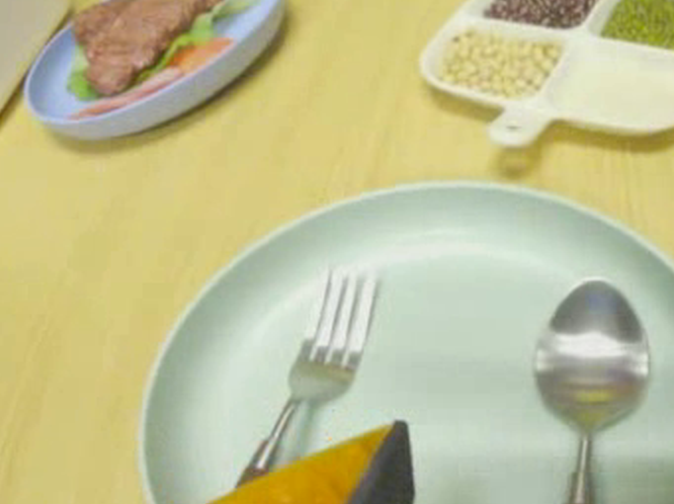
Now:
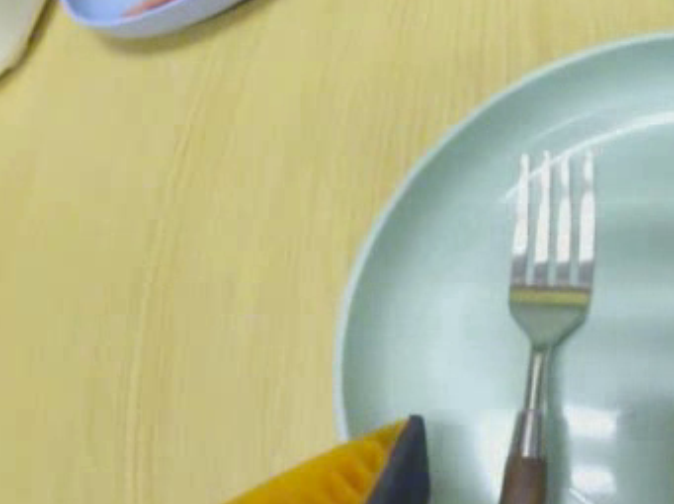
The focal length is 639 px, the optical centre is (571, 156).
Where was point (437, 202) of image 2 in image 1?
[253, 295]
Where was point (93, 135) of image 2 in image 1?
[32, 210]
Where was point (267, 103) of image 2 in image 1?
[163, 210]
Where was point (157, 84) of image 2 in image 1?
[83, 180]
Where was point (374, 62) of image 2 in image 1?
[245, 189]
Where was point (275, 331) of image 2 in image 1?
[132, 378]
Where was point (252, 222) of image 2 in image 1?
[133, 297]
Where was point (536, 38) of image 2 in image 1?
[367, 184]
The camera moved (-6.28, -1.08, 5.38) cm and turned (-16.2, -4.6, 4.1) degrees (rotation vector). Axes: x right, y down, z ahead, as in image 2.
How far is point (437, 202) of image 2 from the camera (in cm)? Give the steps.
Same point in image 1: (253, 295)
Lens distortion: too large to triangulate
Depth by eye: about 18.4 cm
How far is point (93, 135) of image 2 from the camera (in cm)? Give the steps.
Same point in image 1: (32, 210)
Lens distortion: too large to triangulate
Depth by eye: about 24.7 cm
